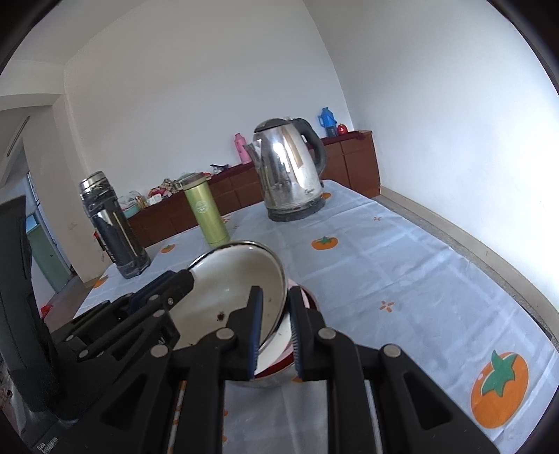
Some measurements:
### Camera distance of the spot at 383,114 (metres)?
1.62

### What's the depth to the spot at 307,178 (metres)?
0.50

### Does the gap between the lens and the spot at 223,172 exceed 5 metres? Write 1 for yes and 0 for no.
0

